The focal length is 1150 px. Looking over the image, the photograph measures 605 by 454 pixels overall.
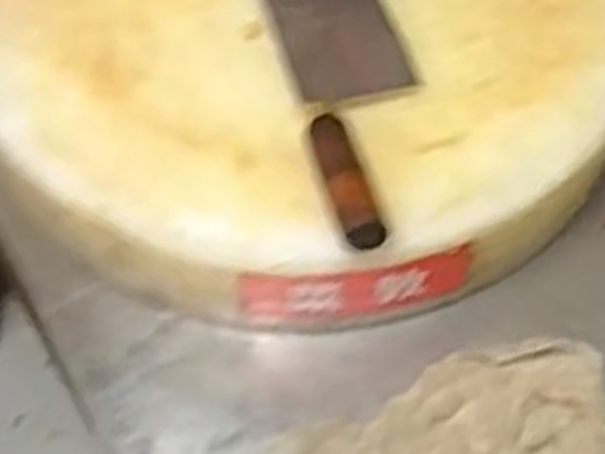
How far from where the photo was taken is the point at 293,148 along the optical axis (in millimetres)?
673

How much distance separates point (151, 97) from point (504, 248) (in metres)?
0.24

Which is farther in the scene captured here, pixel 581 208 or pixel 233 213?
pixel 581 208

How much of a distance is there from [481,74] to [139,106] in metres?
0.22

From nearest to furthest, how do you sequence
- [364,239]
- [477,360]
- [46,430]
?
[364,239]
[477,360]
[46,430]

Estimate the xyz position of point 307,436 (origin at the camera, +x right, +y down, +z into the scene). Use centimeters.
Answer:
(0.3, 12.1, 67.3)

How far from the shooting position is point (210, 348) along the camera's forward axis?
0.72m

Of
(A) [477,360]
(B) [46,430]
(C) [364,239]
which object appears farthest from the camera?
(B) [46,430]

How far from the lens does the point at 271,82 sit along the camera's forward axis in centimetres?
70.6

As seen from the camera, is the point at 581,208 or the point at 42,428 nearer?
the point at 581,208

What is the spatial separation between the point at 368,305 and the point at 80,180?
0.18 m

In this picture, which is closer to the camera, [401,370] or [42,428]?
[401,370]

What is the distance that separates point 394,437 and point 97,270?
0.686ft

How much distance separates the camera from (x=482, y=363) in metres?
0.69

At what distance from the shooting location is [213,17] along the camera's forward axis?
29.81 inches

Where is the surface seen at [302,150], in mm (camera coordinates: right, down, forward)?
(0, -45, 673)

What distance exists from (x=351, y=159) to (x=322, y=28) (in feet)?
0.38

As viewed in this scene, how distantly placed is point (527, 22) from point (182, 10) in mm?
229

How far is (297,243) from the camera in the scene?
0.64 metres

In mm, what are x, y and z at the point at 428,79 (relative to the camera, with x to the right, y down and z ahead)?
(79, -93, 712)

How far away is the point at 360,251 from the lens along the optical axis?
633 mm

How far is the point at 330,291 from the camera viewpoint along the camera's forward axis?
0.68 metres

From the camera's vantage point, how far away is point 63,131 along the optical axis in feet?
2.29
